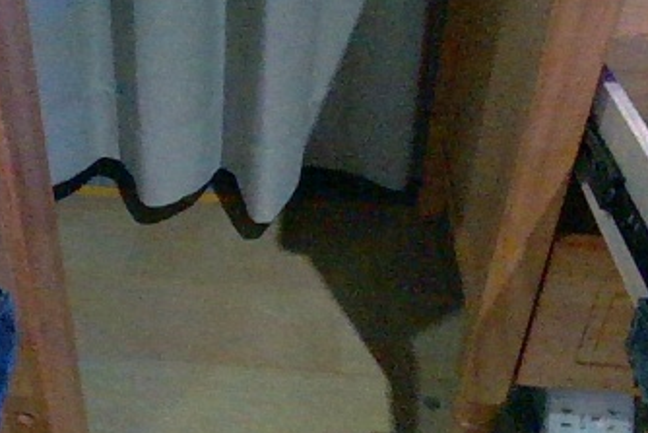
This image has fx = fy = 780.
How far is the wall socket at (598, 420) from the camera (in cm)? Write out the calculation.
Actual size: about 8.3 cm
Edge pixels: (542, 417), (633, 423)
Size in pixels = sqrt((633 - 542)^2 + (423 - 417)^2) = 91 px
Depth = focal length * actual size / size in pixels = 780 * 8.3 / 91 = 71.1 cm
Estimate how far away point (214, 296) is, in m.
0.847
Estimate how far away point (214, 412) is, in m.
0.719
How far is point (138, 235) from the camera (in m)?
0.932
